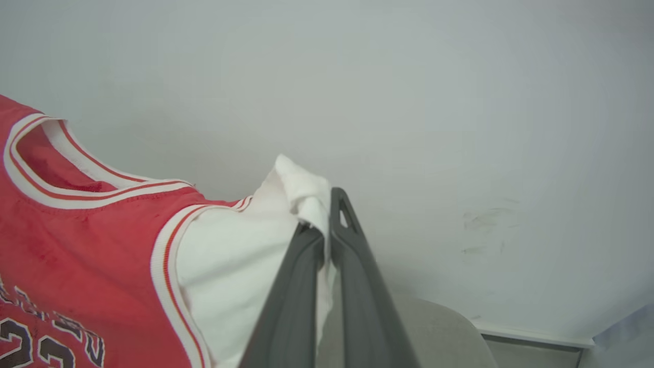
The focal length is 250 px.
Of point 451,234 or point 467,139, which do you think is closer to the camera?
point 467,139

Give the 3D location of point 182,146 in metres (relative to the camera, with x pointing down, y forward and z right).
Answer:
(-0.065, 0.477, -0.277)

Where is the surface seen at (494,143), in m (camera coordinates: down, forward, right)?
(-0.066, 0.433, 0.297)

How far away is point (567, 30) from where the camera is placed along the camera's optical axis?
326 millimetres

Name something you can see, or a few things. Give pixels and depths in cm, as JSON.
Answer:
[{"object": "plain light wall", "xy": [459, 101], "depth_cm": 40.1}]

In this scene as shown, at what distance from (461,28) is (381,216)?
0.358 meters

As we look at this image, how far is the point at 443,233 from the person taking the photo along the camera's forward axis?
553 mm

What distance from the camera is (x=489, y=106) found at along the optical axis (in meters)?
0.401

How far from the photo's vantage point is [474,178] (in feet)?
1.550

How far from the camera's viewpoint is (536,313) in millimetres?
645

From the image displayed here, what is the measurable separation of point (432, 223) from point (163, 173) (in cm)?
57.8

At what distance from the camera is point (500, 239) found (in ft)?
1.792

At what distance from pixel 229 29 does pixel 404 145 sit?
33.8cm

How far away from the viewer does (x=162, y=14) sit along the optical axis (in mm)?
361

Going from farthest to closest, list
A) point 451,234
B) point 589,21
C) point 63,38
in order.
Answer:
point 451,234 > point 63,38 > point 589,21

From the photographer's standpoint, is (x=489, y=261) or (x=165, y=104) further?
(x=489, y=261)

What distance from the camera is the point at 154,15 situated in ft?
1.189

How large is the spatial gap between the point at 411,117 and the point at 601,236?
449 mm
